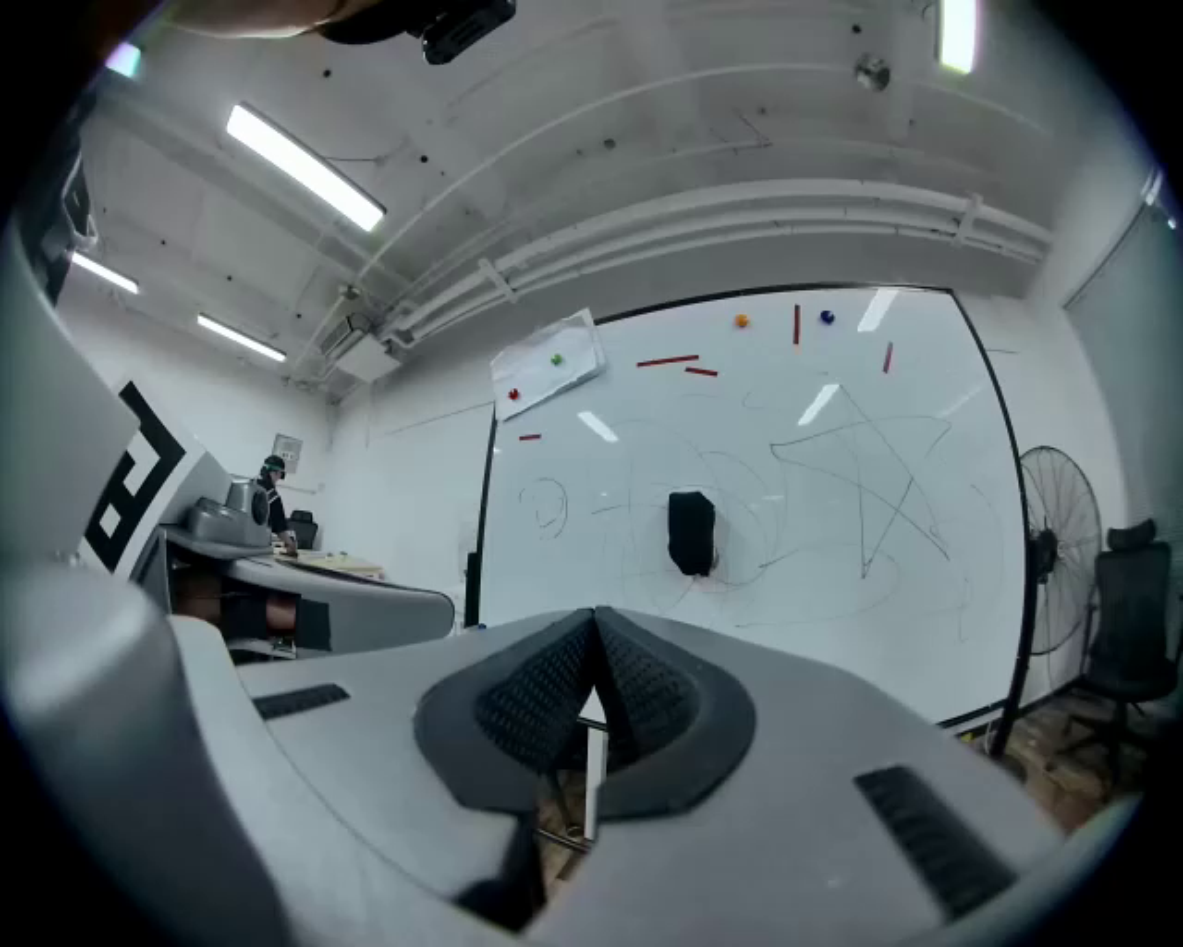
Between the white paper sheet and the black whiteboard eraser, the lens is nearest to the black whiteboard eraser.
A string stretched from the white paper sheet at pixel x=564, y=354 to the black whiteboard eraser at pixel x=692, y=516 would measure 49.6 cm.
